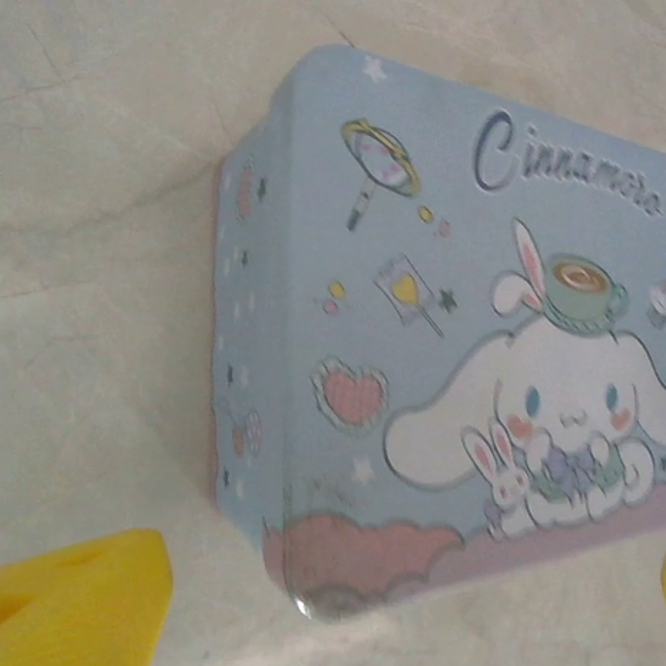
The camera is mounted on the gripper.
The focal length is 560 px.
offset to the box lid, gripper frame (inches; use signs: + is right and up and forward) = 1.0, 0.4, 2.8
